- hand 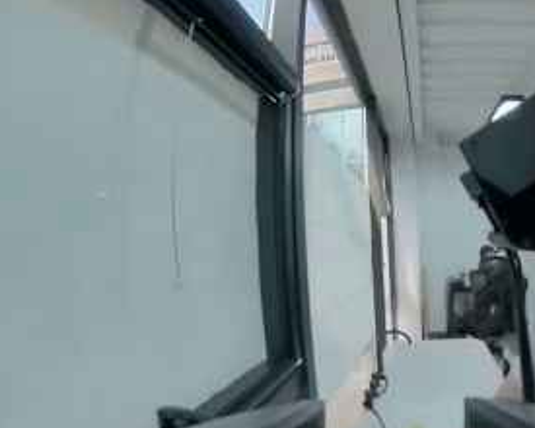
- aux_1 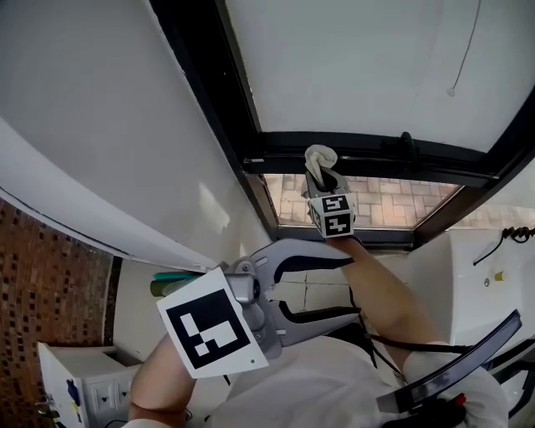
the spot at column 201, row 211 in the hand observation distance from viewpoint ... 572mm
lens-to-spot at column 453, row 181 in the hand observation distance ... 2674mm
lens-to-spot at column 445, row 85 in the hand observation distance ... 2025mm
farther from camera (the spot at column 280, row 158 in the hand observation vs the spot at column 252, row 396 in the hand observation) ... the spot at column 280, row 158 in the hand observation
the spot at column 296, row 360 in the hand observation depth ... 647mm
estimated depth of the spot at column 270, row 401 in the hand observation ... 527mm
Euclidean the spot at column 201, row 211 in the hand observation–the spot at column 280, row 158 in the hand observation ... 236mm
